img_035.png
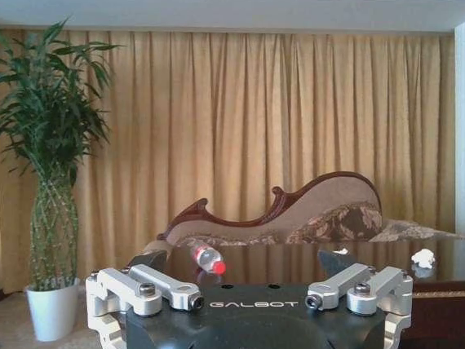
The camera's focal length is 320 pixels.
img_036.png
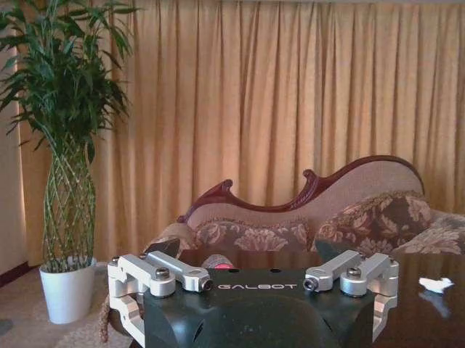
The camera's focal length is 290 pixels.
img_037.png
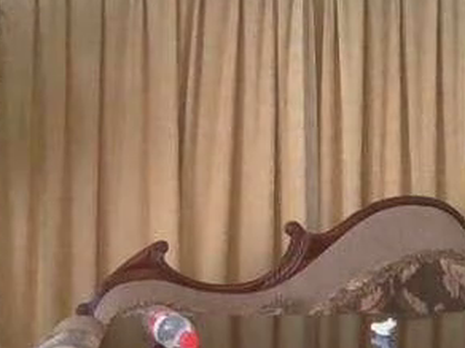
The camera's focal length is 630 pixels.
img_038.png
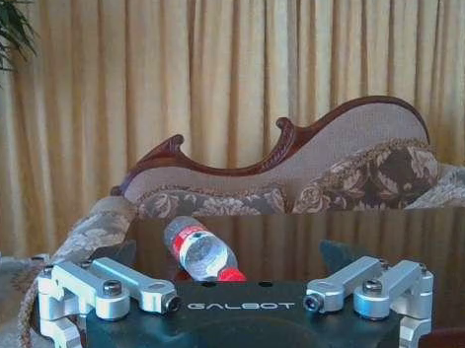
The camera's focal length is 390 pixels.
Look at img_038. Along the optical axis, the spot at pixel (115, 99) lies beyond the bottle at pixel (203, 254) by 1.86 metres.
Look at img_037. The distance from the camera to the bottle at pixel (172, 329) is 1.11 metres.
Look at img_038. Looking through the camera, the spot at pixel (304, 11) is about 2.51 metres away.
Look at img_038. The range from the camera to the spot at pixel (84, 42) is 2.31 metres.
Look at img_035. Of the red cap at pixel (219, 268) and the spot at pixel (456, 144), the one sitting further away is the spot at pixel (456, 144).
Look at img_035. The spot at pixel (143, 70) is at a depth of 2.88 metres.
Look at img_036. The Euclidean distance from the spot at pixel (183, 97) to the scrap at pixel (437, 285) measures 2.24 metres.
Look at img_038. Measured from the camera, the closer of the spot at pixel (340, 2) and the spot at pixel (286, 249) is the spot at pixel (286, 249).
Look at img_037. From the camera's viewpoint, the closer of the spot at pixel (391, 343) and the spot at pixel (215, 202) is the spot at pixel (391, 343).
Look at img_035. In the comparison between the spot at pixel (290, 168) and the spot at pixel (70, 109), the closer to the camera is the spot at pixel (70, 109).
